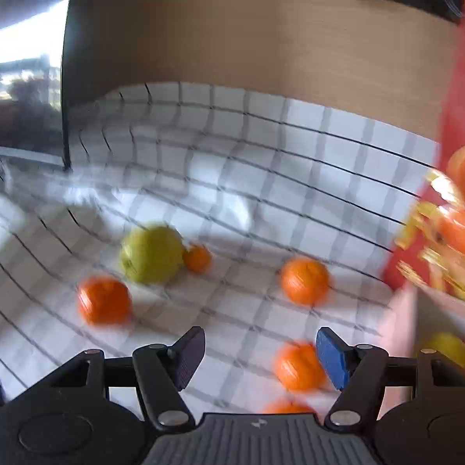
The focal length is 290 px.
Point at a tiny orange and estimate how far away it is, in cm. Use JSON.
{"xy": [197, 258], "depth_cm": 29.0}
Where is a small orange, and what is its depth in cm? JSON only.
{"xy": [298, 366], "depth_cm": 20.1}
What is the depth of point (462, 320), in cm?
21.6
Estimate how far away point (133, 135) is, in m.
0.322
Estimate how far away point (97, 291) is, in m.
0.218
